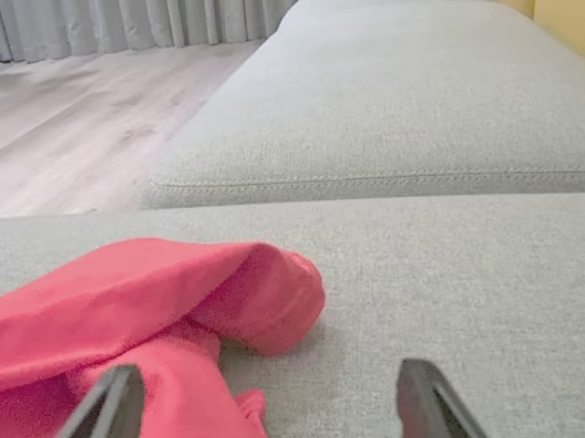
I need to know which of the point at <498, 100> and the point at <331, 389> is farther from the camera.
The point at <498, 100>.
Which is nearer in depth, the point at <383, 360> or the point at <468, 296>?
The point at <383, 360>.
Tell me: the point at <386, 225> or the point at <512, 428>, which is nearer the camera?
The point at <512, 428>.
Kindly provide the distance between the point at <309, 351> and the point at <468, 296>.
84 millimetres.
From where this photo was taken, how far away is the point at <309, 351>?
265 millimetres.
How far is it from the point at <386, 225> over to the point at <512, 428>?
190 millimetres.
